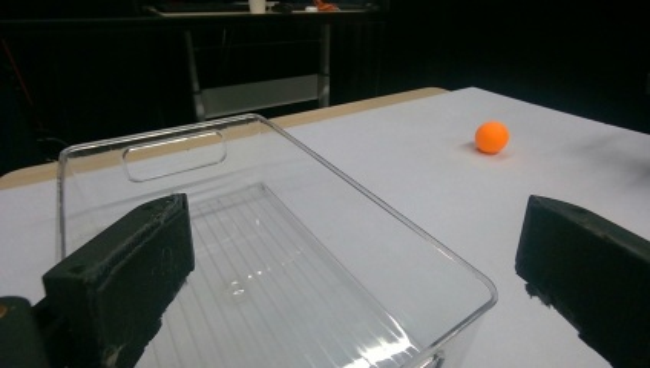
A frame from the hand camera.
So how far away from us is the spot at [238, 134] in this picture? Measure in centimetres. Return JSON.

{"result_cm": 32.5}

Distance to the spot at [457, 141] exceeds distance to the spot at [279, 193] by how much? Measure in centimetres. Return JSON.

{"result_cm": 14.9}

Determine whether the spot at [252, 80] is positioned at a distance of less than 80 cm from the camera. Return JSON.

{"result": false}

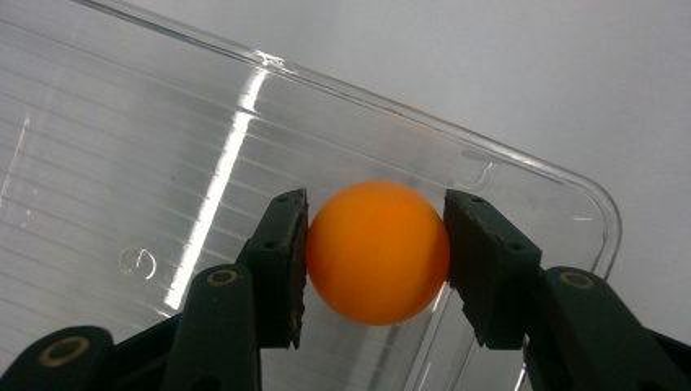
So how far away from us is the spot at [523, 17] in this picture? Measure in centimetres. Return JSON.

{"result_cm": 15.0}

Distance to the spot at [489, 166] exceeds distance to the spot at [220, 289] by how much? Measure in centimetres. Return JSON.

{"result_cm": 8.7}

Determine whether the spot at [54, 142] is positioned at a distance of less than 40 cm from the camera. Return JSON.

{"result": true}

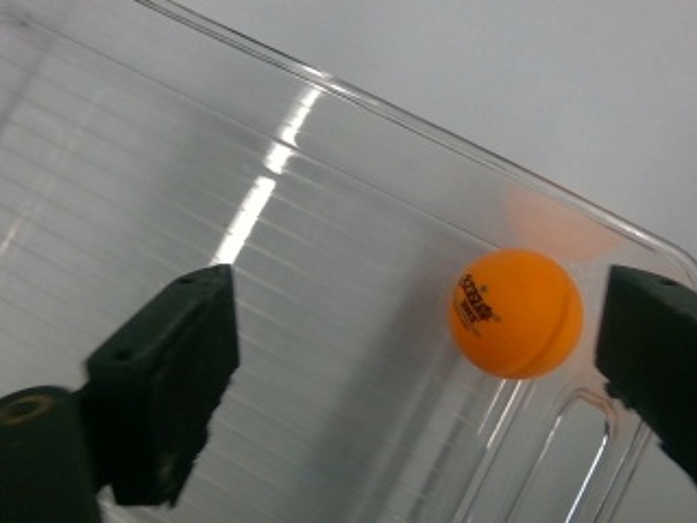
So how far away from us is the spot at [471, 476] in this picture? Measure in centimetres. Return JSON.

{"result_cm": 17.1}

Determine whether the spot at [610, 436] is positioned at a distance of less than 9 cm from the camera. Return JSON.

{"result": false}

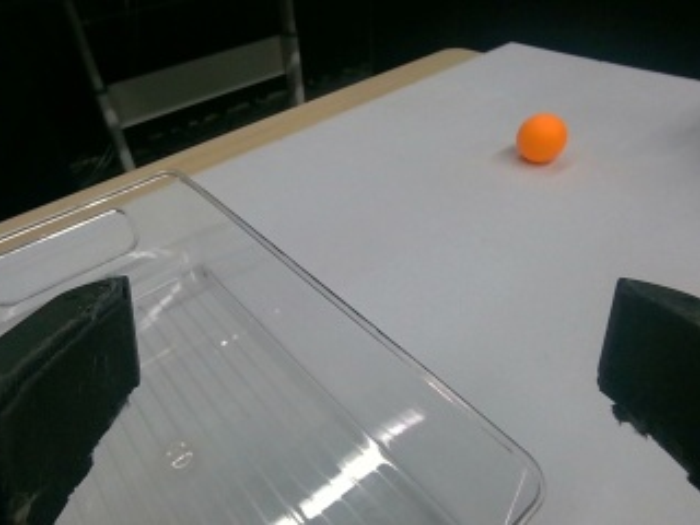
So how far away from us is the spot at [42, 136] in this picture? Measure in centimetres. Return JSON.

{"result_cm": 122.9}

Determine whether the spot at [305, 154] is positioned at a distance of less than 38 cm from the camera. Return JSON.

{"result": false}

